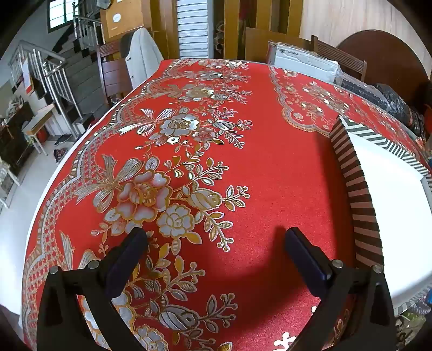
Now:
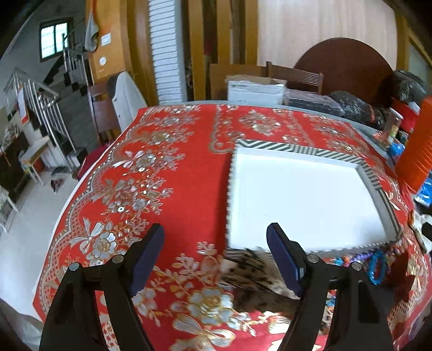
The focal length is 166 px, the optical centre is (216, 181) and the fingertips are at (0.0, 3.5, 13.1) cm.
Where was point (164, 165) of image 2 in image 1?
[219, 136]
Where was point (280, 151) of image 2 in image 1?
[376, 144]
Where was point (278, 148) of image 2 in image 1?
[376, 140]
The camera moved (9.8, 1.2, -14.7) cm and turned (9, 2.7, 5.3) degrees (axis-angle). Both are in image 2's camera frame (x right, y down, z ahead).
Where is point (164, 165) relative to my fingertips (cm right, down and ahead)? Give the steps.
Match in image 1: (219, 136)
Lens distortion: small
With the camera's turn undone = (219, 136) rotated by (-9, -2.7, -5.3) degrees = (208, 163)
Shift in x = 208 - 164 = 44 px
Pixels from centre = 208 - 216 = -8 px
Depth = (focal length * move right - pixels from centre * move ahead) / shift = (166 * 9.8 - (-8) * (-14.7)) / 44 = (1626.8 - 117.6) / 44 = 1509.2 / 44 = 34.3 cm
Right of the camera: about -11.0 cm
Down from the camera: about -3.4 cm
Offset = (right, down, depth) - fingertips = (-11.0, -3.4, 34.3) - (0.0, 3.5, 13.1) = (-11.0, -6.9, 21.2) cm
Between the fingers? no
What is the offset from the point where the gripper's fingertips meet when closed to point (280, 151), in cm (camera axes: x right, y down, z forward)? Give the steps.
Match in image 1: (376, 144)
Lens distortion: too large to triangulate
Estimated depth: about 32.6 cm
Right of the camera: about 13.3 cm
Down from the camera: about -6.3 cm
Offset = (right, down, depth) - fingertips = (13.3, -6.3, 32.6) - (0.0, 3.5, 13.1) = (13.3, -9.8, 19.5) cm
Between the fingers? no
